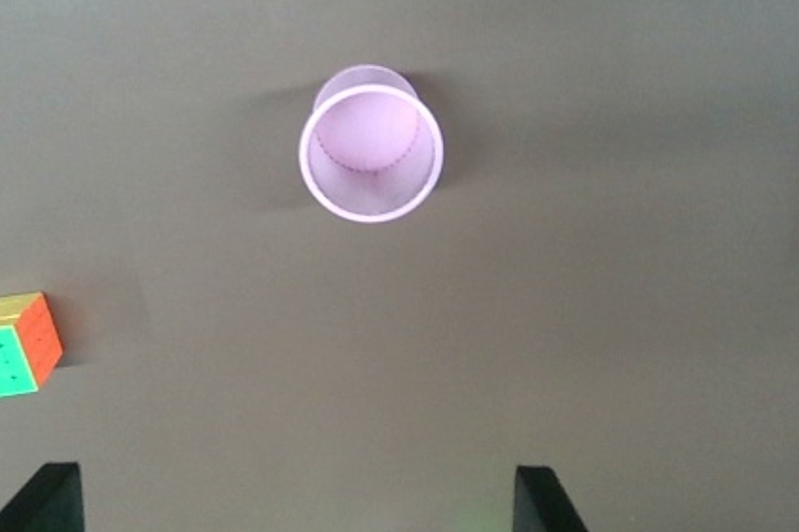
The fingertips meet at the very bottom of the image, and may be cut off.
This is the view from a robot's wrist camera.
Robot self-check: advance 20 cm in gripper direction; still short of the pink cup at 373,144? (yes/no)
yes

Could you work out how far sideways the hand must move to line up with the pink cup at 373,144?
right: 0.031 m

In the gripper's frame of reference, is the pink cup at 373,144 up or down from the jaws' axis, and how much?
up: 0.096 m

